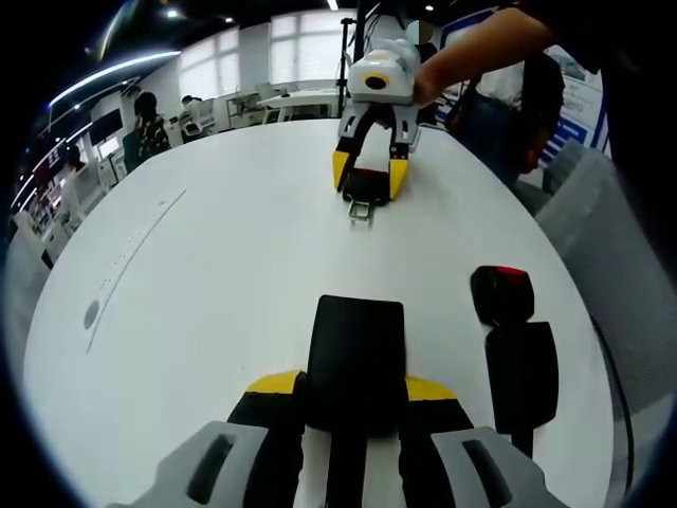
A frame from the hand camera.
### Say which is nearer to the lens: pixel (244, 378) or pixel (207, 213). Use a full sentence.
Of pixel (244, 378) and pixel (207, 213), nearest the camera position is pixel (244, 378).

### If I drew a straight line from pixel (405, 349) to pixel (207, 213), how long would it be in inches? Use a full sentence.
Taking depth into account, pixel (405, 349) and pixel (207, 213) are 10.8 inches apart.

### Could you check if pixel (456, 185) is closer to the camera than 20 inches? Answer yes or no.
Yes.

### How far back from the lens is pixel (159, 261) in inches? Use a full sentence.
The depth of pixel (159, 261) is 7.3 inches.

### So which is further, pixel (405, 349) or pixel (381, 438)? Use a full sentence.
Between pixel (381, 438) and pixel (405, 349), the one that lies farther from the camera is pixel (405, 349).

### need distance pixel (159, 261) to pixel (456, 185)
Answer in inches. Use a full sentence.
The estimated distance from pixel (456, 185) to pixel (159, 261) is 16.3 inches.

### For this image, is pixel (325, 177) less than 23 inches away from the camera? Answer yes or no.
Yes.

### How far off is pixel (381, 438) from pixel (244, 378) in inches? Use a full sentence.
The actual distance between pixel (244, 378) and pixel (381, 438) is close to 3.6 inches.

